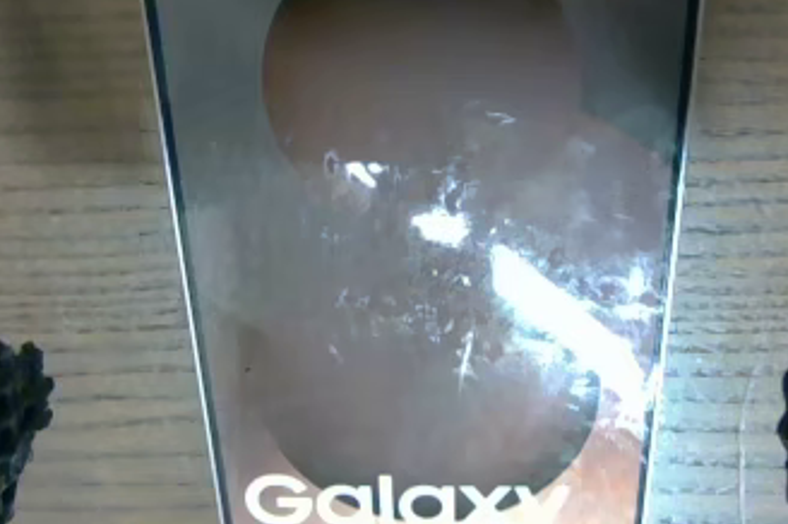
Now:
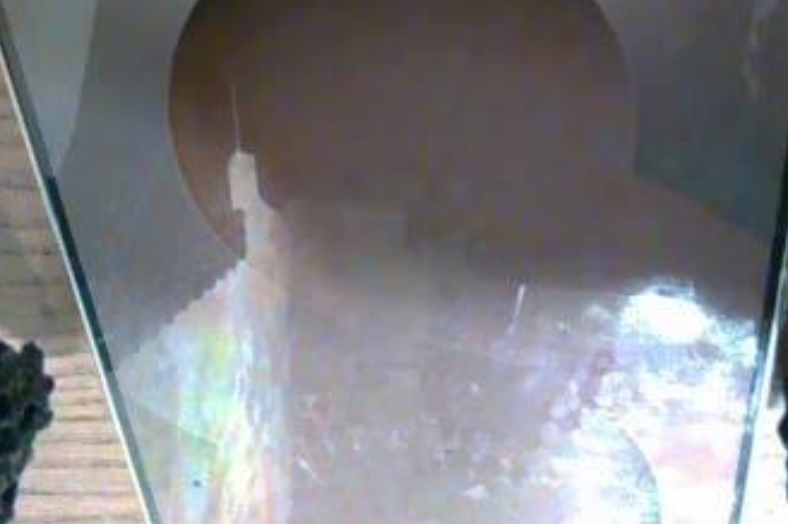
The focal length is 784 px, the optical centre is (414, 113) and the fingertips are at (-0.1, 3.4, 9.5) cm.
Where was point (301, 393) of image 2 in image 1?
[336, 287]
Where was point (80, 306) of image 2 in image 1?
[173, 225]
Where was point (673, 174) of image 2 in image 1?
[605, 112]
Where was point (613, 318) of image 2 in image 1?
[565, 219]
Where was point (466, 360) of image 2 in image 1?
[461, 257]
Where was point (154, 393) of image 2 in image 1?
[225, 291]
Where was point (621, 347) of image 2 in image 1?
[569, 244]
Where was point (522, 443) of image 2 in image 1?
[498, 326]
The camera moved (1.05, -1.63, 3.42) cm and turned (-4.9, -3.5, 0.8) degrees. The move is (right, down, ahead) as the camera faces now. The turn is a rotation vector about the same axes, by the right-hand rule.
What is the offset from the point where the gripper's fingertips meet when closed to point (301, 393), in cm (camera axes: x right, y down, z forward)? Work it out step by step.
Match in image 1: (336, 287)
Lens distortion: small
Corrected for the turn = (336, 287) rotated by (4.9, 3.5, -0.8) degrees = (387, 218)
Parallax in y = 218 - 393 = -175 px
Pixels from centre = 218 - 113 = 105 px
Depth = (focal length * move down - pixels from centre * move ahead) / parallax = (784 * (-1.63) - 105 * 3.42) / (-175) = (-1277.92 - 359.1) / (-175) = -1637.02 / (-175) = 9.4 cm
Right of the camera = (x - centre x) * depth / focal length = (301 - 414) * 9.4 / 784 = -1.4 cm
Down from the camera = (y - centre y) * depth / focal length = (393 - 113) * 9.4 / 784 = 3.4 cm
Offset = (right, down, depth) - fingertips = (-1.4, 3.4, 9.4) - (-0.1, 3.4, 9.5) = (-1.3, 0.0, -0.1) cm
Between the fingers? yes
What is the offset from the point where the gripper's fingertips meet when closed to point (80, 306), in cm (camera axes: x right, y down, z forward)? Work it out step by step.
Match in image 1: (173, 225)
Lens distortion: small
Corrected for the turn = (173, 225) rotated by (4.9, 3.5, -0.8) degrees = (227, 159)
Parallax in x = 227 - 80 = 147 px
Pixels from centre = 227 - 414 = -187 px
Depth = (focal length * move right - pixels from centre * move ahead) / parallax = (784 * 1.05 - (-187) * 3.42) / 147 = (823.2 - (-639.54)) / 147 = 1462.74 / 147 = 10.0 cm
Right of the camera = (x - centre x) * depth / focal length = (80 - 414) * 10.0 / 784 = -4.3 cm
Down from the camera = (y - centre y) * depth / focal length = (306 - 113) * 10.0 / 784 = 2.5 cm
Offset = (right, down, depth) - fingertips = (-4.3, 2.5, 10.0) - (-0.1, 3.4, 9.5) = (-4.2, -0.9, 0.5) cm
Between the fingers? maybe
